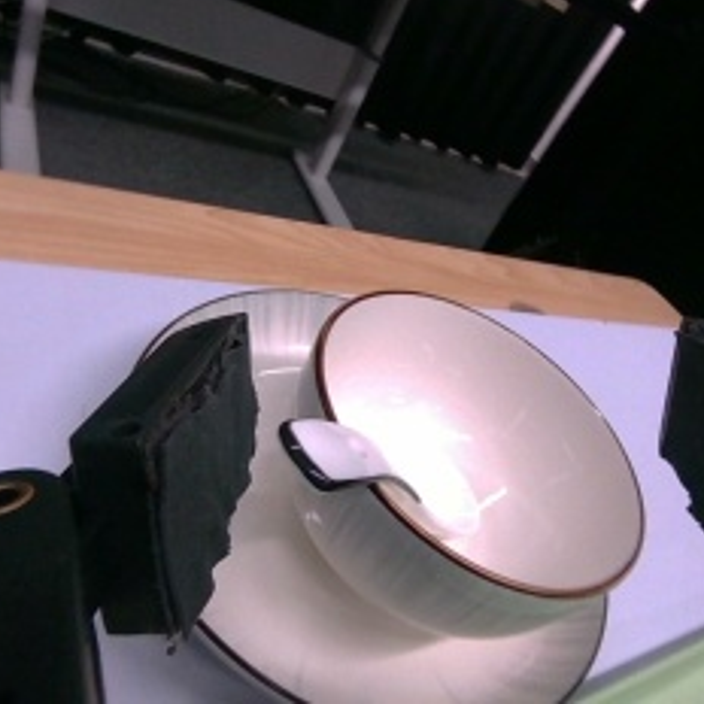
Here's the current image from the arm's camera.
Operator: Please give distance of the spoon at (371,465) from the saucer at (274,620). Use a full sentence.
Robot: Measured in 3D, the distance from the spoon at (371,465) to the saucer at (274,620) is 72mm.
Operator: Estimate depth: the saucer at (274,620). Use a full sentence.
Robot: The saucer at (274,620) is at a depth of 188mm.
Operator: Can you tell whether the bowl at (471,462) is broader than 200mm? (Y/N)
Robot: N
